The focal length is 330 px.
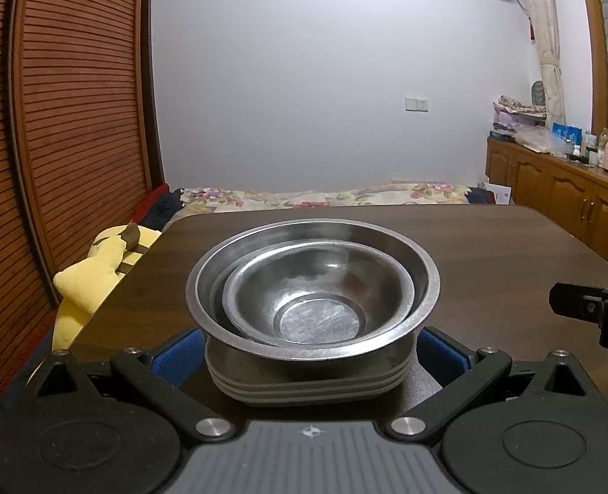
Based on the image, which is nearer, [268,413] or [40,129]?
[268,413]

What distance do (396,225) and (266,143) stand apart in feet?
6.185

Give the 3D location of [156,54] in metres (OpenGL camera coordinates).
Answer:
(-1.057, 1.374, -1.913)

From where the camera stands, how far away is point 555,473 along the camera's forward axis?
3.5cm

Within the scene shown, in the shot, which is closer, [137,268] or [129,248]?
[137,268]

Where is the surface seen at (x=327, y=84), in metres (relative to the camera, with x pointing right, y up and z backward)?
(0.154, 1.086, -2.024)

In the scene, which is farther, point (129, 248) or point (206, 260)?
point (129, 248)

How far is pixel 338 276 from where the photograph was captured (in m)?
0.268

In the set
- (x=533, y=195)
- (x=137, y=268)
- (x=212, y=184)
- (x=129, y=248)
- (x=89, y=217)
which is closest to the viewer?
(x=137, y=268)

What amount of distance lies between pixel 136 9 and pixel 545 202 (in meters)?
2.227

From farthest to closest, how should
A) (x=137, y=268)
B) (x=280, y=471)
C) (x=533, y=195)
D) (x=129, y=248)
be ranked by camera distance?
(x=533, y=195) → (x=129, y=248) → (x=137, y=268) → (x=280, y=471)

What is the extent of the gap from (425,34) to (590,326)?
2.308 metres

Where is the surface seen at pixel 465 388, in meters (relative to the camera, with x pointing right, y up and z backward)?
(0.041, -0.036, -0.071)

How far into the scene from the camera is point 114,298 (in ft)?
1.108

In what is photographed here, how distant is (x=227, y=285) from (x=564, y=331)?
305 millimetres

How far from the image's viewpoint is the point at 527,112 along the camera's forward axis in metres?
1.743

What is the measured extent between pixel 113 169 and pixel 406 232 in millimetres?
1040

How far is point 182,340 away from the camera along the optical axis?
0.119 m

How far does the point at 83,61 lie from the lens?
0.750m

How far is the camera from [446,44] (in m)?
1.860

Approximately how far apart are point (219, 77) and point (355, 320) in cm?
222.3

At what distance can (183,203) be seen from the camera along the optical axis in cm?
139.6

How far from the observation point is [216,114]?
6.920 ft
